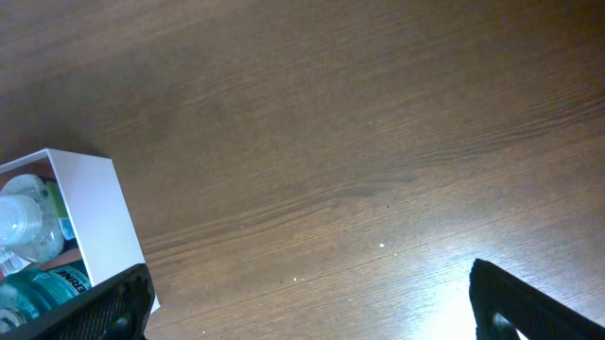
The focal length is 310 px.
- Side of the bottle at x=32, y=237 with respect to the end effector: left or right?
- Left for the bottle at x=32, y=237.
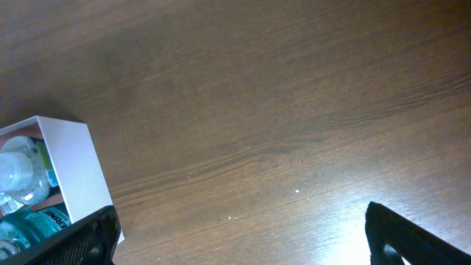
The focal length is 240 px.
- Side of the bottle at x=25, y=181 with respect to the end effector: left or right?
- Left for the bottle at x=25, y=181.
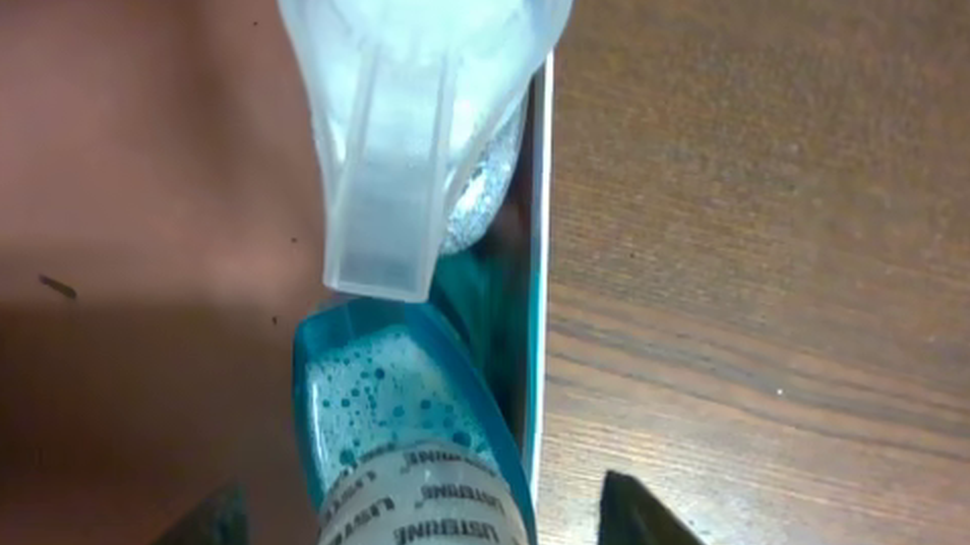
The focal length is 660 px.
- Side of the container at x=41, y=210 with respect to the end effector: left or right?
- Left for the container at x=41, y=210.
